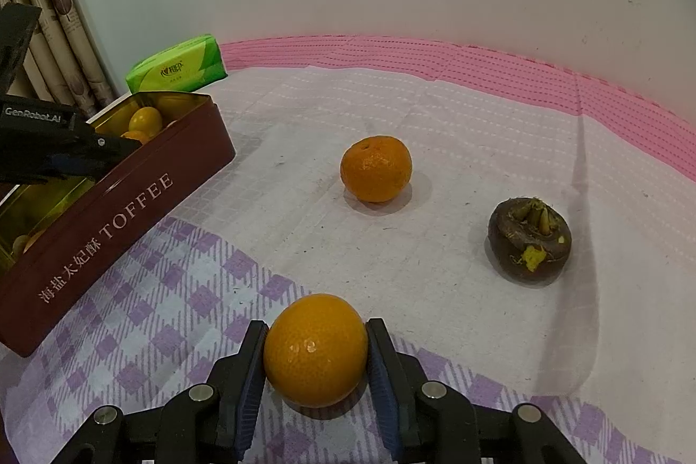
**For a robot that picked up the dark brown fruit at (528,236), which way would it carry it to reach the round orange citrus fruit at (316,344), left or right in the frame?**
Left

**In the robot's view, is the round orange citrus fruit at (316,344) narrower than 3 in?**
Yep

